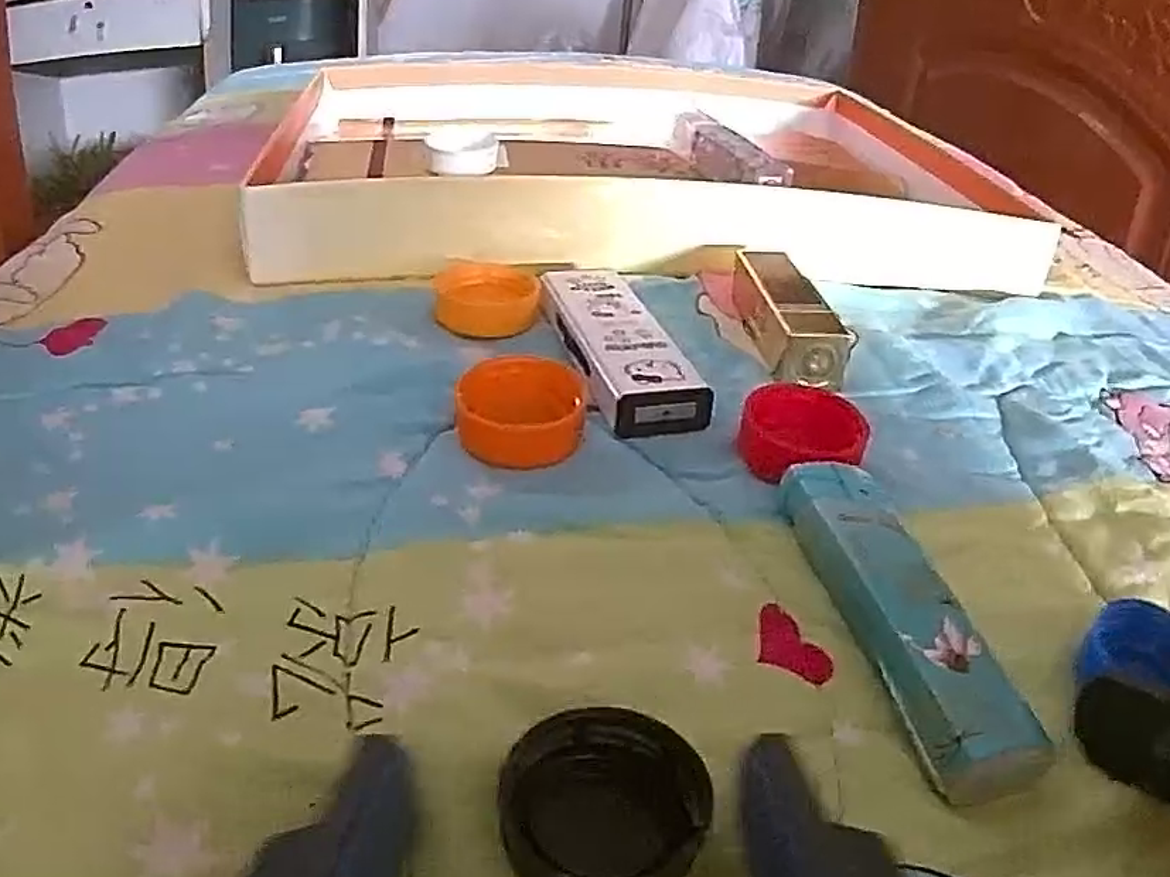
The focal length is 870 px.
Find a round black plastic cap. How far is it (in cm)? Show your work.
Pixel: (606, 797)
Edge pixels: (503, 768), (697, 852)
Size in the image = √((697 − 503)² + (852 − 768)²) = 211 px
Physical size ≈ 2.9 cm
Distance from the camera = focal length × physical size ÷ size in the image = 870 × 2.9 ÷ 211 = 12.0 cm
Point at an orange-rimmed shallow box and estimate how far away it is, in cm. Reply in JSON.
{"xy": [599, 184], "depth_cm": 25.8}
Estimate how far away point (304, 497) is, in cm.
17.8
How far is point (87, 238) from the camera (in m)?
0.285
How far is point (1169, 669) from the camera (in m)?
0.147
